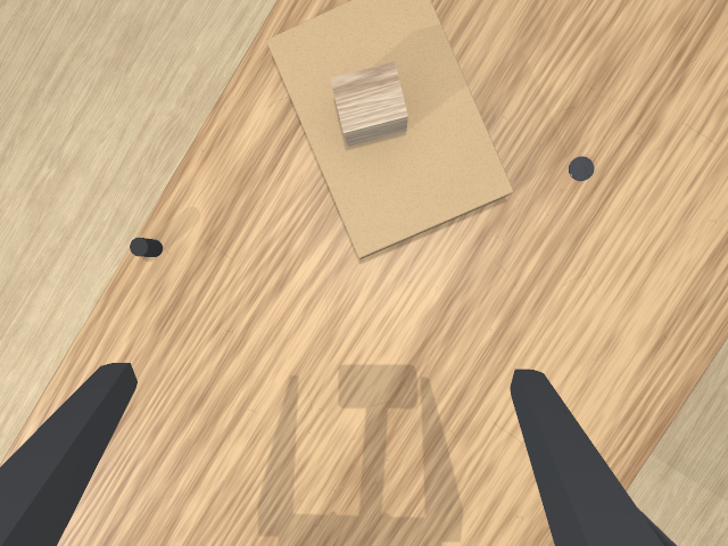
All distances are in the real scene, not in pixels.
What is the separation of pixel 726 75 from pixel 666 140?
0.251 ft

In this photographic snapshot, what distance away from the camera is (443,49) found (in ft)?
1.271

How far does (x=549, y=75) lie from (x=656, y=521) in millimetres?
1152

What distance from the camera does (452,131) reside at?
38.7cm

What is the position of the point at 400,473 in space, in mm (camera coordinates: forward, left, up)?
(422, -34, -187)

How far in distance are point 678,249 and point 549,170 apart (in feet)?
0.440

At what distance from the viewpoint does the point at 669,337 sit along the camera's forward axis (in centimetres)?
40.7

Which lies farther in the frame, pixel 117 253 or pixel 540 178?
pixel 117 253

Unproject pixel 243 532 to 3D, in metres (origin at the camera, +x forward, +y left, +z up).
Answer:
(0.432, 0.114, -0.247)

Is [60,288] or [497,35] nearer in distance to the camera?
[497,35]

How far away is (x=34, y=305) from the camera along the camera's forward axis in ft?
3.848

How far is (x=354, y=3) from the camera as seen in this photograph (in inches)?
15.42

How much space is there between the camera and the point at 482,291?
41.7cm

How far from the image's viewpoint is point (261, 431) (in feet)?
1.411

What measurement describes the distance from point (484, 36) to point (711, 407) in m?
1.108

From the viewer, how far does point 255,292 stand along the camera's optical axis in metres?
0.430

